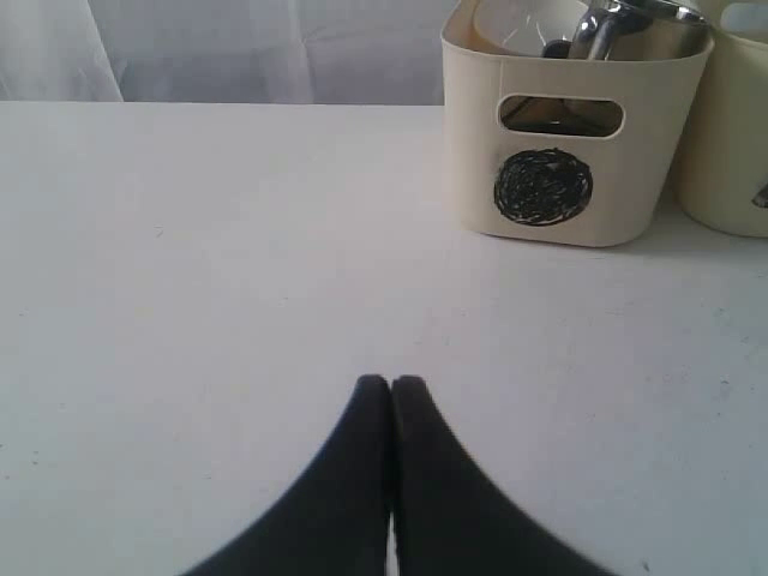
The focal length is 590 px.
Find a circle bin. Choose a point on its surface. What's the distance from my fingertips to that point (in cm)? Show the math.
Where the fingertips would meet: pixel (390, 418), depth ≈ 12.0 cm
Circle bin: pixel (564, 144), depth ≈ 39.4 cm
Ahead = object depth - fingertip depth = 39.4 - 12.0 = 27.4 cm
Right of the fingertips ≈ 12.0 cm
Down from the fingertips ≈ -10.9 cm
Distance = √(ahead² + right² + down²) = √(27.4² + 12.0² + (-10.9)²) = 31.8 cm
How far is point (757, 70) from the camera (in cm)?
38.1
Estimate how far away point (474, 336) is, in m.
0.374
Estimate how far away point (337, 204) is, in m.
0.516
